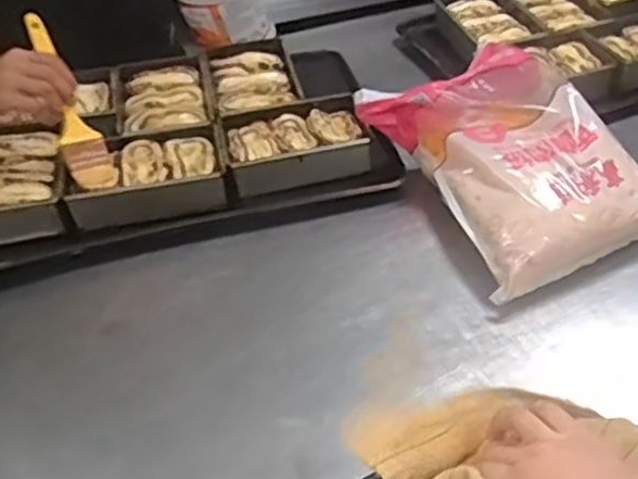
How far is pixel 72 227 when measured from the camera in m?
0.97

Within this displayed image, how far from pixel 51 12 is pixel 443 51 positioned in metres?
0.66

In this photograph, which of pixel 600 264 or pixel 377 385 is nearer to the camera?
pixel 377 385

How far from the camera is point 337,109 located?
1060 millimetres

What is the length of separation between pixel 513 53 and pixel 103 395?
0.67 m

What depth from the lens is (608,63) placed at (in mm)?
1107

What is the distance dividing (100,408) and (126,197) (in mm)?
294

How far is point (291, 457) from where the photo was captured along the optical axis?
70.1 cm

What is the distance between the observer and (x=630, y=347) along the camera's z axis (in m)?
0.76

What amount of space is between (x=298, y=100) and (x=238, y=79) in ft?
0.39

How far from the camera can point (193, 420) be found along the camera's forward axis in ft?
2.46

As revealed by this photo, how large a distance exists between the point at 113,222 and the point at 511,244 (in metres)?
0.50

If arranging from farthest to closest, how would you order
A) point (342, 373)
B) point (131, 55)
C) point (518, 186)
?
point (131, 55) > point (518, 186) > point (342, 373)

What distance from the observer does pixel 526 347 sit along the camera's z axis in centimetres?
77.8

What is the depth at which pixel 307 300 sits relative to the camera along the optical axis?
2.843 ft

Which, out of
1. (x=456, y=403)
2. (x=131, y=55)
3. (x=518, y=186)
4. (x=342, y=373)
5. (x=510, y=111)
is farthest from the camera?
(x=131, y=55)

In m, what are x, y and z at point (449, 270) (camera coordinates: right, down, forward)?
(0.161, 0.039, 0.886)

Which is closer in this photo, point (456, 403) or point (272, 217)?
point (456, 403)

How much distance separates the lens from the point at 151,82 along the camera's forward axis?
1161mm

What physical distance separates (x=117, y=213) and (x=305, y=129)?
0.27 meters

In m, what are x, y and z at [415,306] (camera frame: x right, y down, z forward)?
(0.113, 0.079, 0.847)

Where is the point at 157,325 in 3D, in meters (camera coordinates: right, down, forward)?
(-0.173, 0.096, 0.848)
